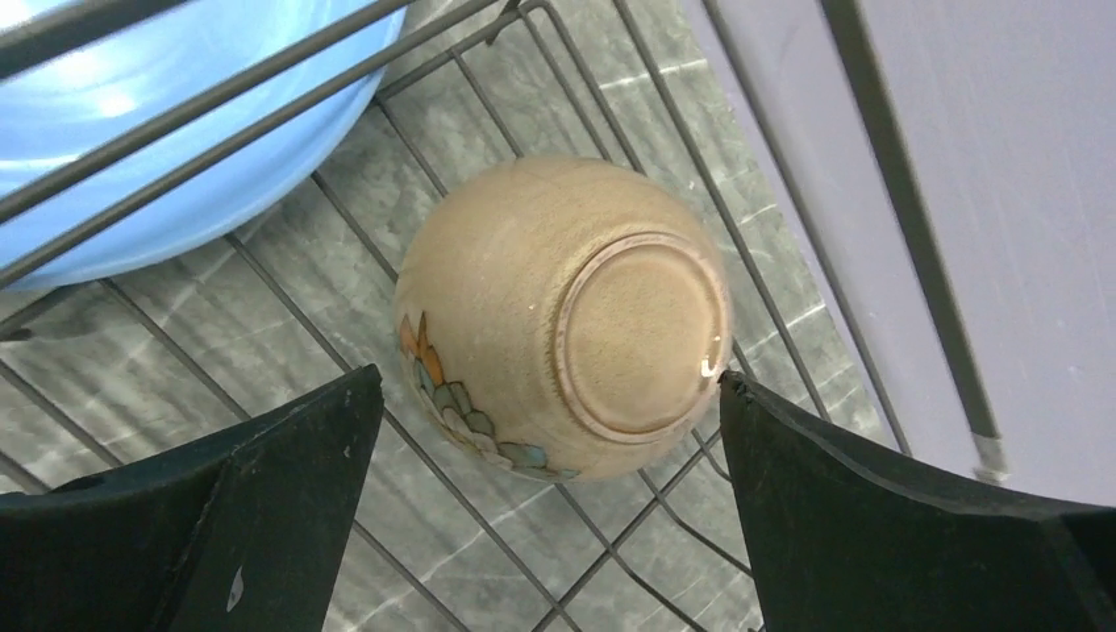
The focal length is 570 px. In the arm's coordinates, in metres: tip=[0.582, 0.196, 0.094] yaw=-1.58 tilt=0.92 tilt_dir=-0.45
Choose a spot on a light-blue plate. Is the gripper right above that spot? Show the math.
Light-blue plate: at (75, 102)
Going straight down, the gripper lands at: (546, 385)
Error right in the picture: about -0.104 m
Error up in the picture: about 0.072 m
Picture right, in the arm's axes = (cos(yaw), sin(yaw)) = (cos(-1.58), sin(-1.58)) = (-0.009, -1.000)
Picture up, in the arm's axes = (-sin(yaw), cos(yaw)) = (1.000, -0.009)
Move = error right * picture right + error up * picture up = -0.104 * (-0.009, -1.000) + 0.072 * (1.000, -0.009) = (0.073, 0.103) m
New position = tip + move = (0.582, 0.196) + (0.073, 0.103) = (0.655, 0.299) m
Distance to move = sqrt(0.073^2 + 0.103^2) = 0.126 m
Lined up (within 0.02 m)? 0.126 >= 0.02, so no
